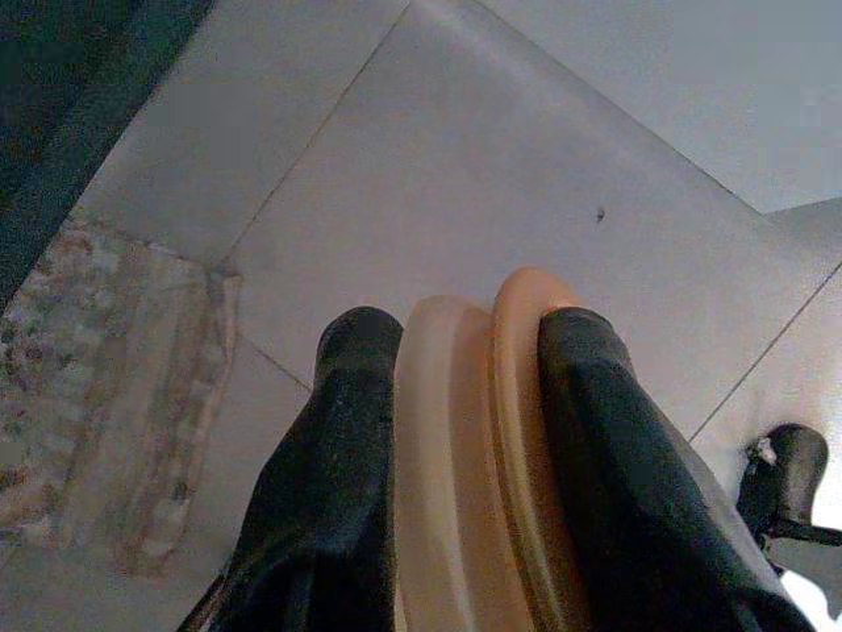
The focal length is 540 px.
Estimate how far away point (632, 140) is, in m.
0.599
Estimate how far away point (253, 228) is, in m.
0.639
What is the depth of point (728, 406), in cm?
59.9
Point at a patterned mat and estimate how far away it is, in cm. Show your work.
Location: (113, 381)
Edge pixels: (59, 548), (141, 243)
Apparent span = √((141 - 59)² + (548 - 243)²) = 316 px
Real span ≈ 38.0 cm
Depth = focal length · real span / apparent span = 540 · 38.0 / 316 = 64.9 cm
